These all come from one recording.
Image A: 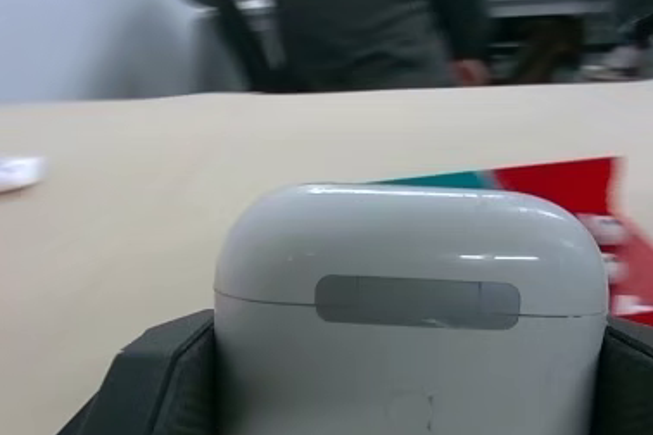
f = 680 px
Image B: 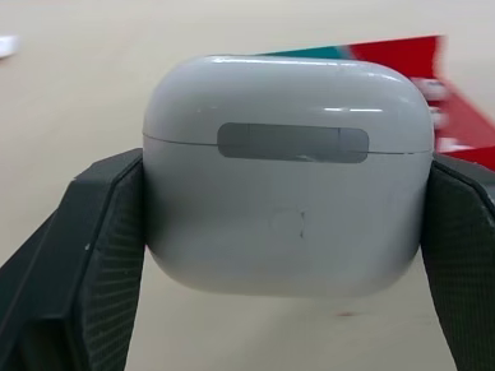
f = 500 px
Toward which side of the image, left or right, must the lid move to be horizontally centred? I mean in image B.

Left.

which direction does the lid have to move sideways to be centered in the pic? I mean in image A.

Left.

